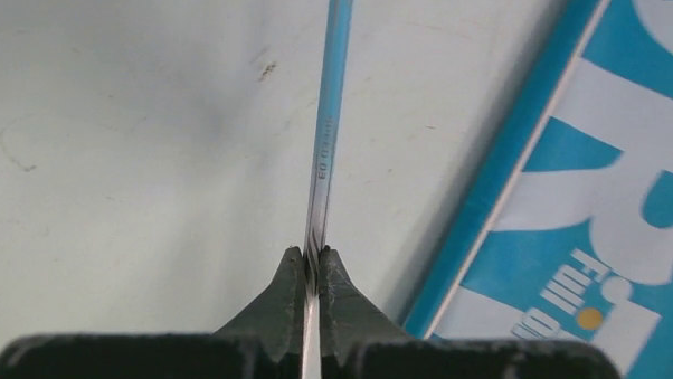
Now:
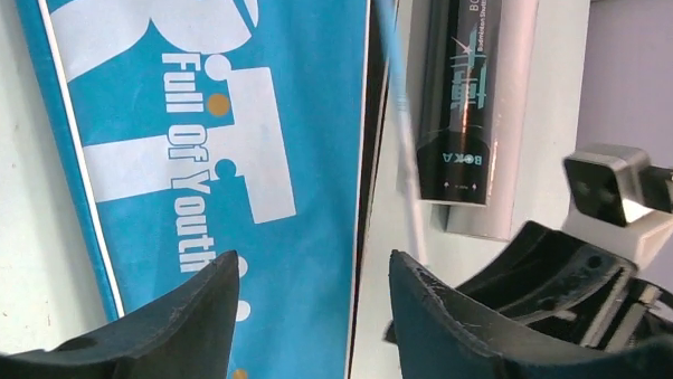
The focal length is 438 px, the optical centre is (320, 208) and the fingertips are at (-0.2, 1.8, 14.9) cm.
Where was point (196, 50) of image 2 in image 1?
[609, 265]
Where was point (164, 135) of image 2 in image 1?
[522, 312]
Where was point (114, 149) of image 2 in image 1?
[478, 300]
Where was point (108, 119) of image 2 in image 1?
[492, 275]
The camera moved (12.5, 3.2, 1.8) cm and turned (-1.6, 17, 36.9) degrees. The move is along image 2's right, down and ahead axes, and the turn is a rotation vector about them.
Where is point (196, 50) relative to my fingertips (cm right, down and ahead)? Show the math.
Match in image 1: (609, 265)
Lens distortion: small
With the camera's turn undone = (609, 265) rotated by (1.6, -17, -36.9) degrees = (433, 123)
Parallax in x = 433 - 196 = 237 px
Pixels from centre = 433 - 320 = 113 px
Depth = (focal length * move right - pixels from centre * move ahead) / parallax = (438 * 12.5 - 113 * 1.8) / 237 = (5475 - 203.4) / 237 = 5271.6 / 237 = 22.2 cm
Right of the camera = (x - centre x) * depth / focal length = (196 - 320) * 22.2 / 438 = -6.3 cm
Down from the camera = (y - centre y) * depth / focal length = (50 - 208) * 22.2 / 438 = -8.0 cm
From the fingertips = (right, down, depth) - fingertips = (-6.3, -8.0, 22.2) - (-0.2, 1.8, 14.9) = (-6.1, -9.8, 7.3) cm
Between the fingers? no
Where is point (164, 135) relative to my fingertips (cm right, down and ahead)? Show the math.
Match in image 1: (522, 312)
Lens distortion: small
With the camera's turn undone = (522, 312) rotated by (1.6, -17, -36.9) degrees = (402, 201)
Parallax in x = 402 - 164 = 238 px
Pixels from centre = 402 - 320 = 82 px
Depth = (focal length * move right - pixels from centre * move ahead) / parallax = (438 * 12.5 - 82 * 1.8) / 238 = (5475 - 147.6) / 238 = 5327.4 / 238 = 22.4 cm
Right of the camera = (x - centre x) * depth / focal length = (164 - 320) * 22.4 / 438 = -8.0 cm
Down from the camera = (y - centre y) * depth / focal length = (135 - 208) * 22.4 / 438 = -3.7 cm
From the fingertips = (right, down, depth) - fingertips = (-8.0, -3.7, 22.4) - (-0.2, 1.8, 14.9) = (-7.8, -5.5, 7.5) cm
Between the fingers? no
